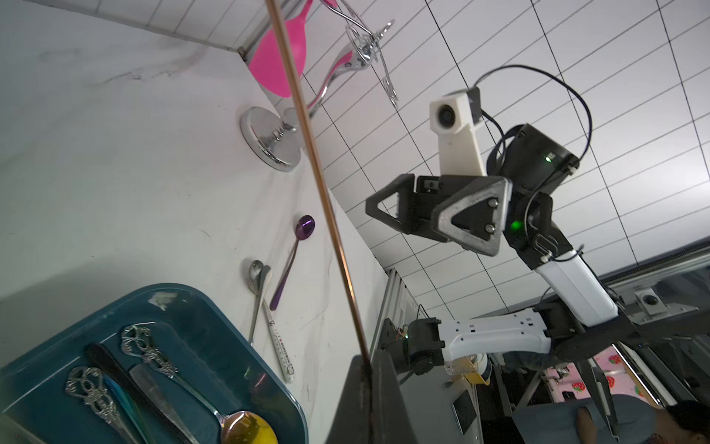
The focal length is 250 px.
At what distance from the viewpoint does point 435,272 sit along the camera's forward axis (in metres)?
0.786

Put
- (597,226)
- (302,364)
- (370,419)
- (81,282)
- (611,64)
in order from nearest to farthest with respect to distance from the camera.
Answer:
(370,419), (81,282), (302,364), (611,64), (597,226)

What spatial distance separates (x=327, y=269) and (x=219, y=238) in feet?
0.792

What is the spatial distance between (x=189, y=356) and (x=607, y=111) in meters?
0.825

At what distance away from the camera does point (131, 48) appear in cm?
38.8

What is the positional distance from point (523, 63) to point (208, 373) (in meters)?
0.757

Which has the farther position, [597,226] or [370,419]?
[597,226]

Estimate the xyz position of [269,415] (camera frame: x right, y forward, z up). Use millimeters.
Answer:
(-117, 295, -213)

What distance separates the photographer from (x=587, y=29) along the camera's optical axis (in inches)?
19.42

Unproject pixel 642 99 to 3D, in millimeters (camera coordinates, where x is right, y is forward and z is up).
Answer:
(557, 503, 235)

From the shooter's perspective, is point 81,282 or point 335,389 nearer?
point 81,282

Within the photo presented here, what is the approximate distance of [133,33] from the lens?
1.326 feet

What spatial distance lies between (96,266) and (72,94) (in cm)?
20.5

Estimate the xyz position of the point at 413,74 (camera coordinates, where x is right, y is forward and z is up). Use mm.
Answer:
(111, 598, 335)

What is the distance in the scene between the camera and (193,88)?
1.505 ft

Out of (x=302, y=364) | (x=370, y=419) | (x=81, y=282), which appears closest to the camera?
(x=370, y=419)

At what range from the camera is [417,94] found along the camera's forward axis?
2.013ft

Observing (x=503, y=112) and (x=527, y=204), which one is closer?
(x=527, y=204)

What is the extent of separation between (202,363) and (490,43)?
2.411 ft

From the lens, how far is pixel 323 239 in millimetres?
602

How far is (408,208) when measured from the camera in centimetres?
27.1

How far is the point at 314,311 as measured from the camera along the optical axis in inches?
18.65

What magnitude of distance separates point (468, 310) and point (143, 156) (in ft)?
2.840
